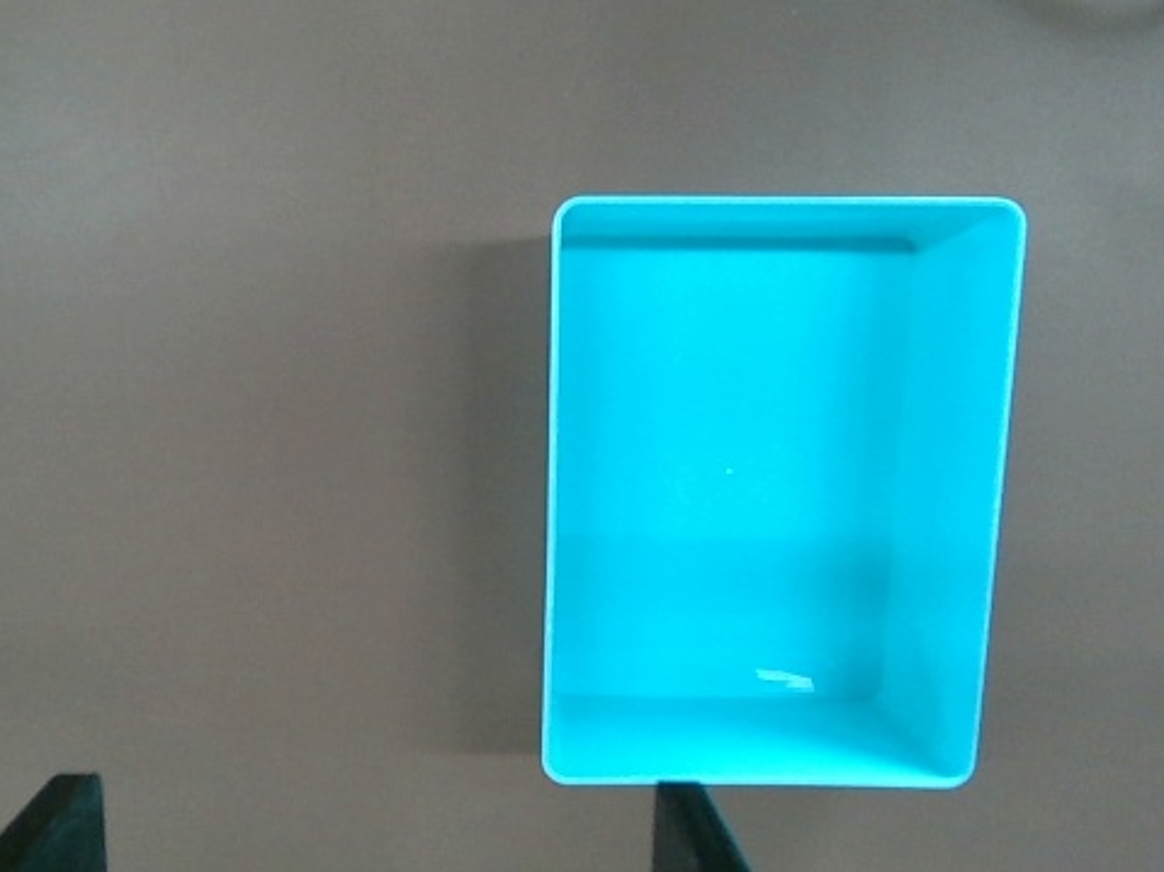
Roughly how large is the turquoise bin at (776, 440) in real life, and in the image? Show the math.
True size ~ 32.2 cm
Edges: (778, 783), (789, 198)
Apparent size = sqrt((789 - 778)**2 + (783 - 198)**2) = 585 px
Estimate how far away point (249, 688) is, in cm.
62.3
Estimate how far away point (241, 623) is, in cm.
61.6
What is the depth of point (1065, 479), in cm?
59.1
